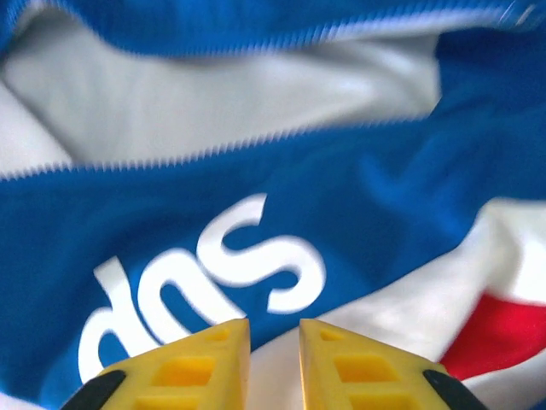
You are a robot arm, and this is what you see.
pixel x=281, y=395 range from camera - 114 mm.
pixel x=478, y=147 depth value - 117 mm.
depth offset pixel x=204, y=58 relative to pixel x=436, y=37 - 23 mm.
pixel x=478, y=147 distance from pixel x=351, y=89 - 59 mm.
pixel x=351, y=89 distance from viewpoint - 150 mm.
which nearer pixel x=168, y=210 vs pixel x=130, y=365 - Pixel x=130, y=365.
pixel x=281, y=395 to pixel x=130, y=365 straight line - 66 mm.
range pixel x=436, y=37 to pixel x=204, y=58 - 110 mm.
